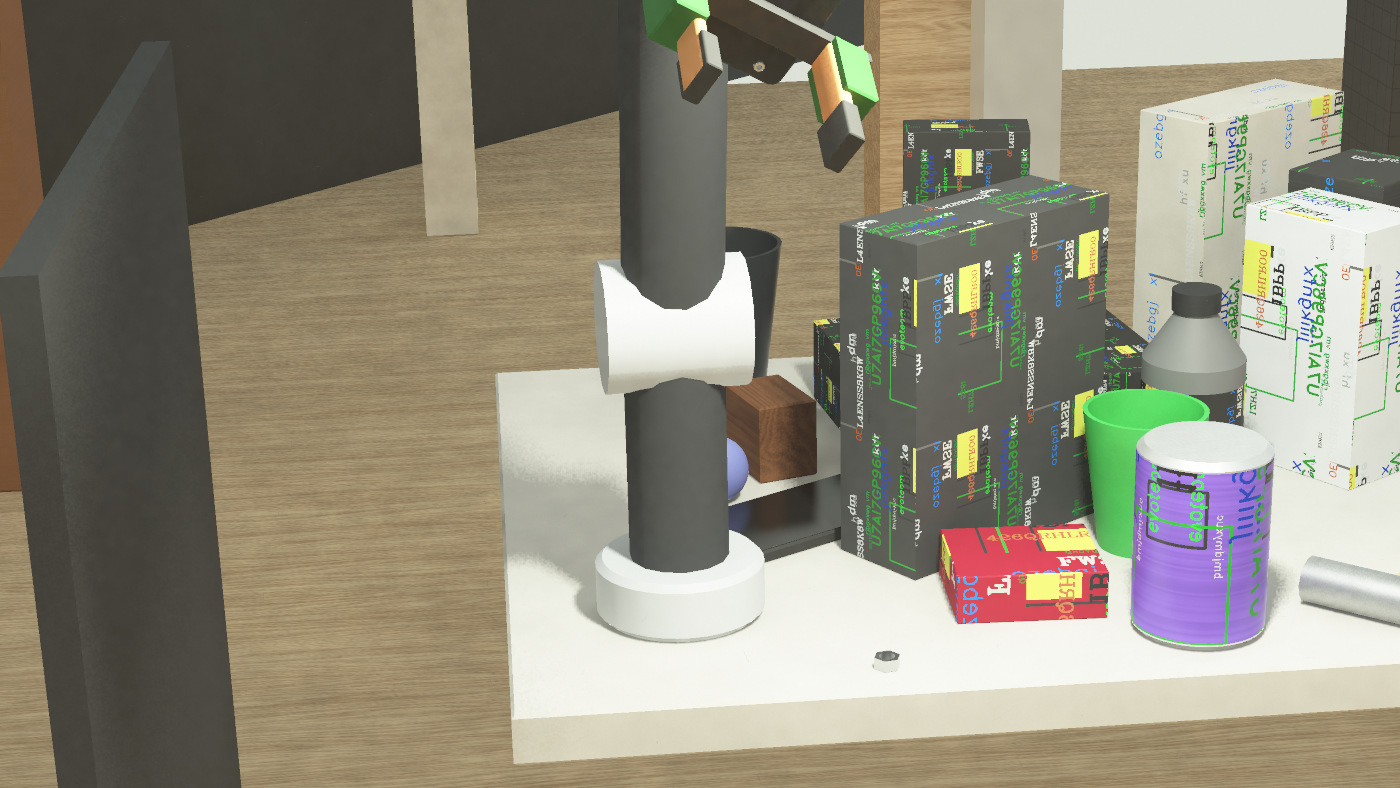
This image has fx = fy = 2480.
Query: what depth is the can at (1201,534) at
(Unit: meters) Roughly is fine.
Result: 1.3 metres
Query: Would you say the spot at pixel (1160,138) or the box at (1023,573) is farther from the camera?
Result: the spot at pixel (1160,138)
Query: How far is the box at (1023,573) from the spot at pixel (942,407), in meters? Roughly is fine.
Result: 0.1 metres
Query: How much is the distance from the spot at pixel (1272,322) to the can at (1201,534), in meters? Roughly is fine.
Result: 0.3 metres
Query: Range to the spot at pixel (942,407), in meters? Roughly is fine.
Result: 1.4 metres
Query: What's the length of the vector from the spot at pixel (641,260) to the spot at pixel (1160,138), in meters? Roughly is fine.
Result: 0.5 metres
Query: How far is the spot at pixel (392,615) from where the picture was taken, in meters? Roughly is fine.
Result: 3.1 metres
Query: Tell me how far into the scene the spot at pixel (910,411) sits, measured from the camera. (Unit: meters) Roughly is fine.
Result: 1.4 metres
